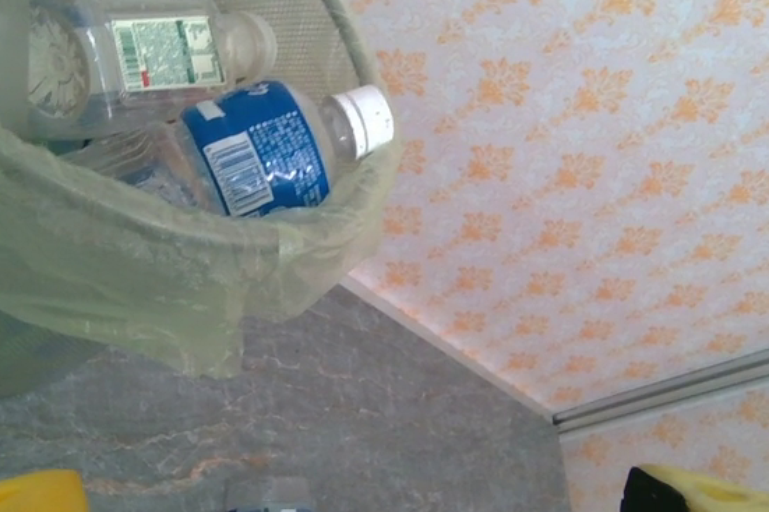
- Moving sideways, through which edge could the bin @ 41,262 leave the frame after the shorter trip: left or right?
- Left.
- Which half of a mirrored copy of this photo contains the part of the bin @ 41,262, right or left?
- Right.
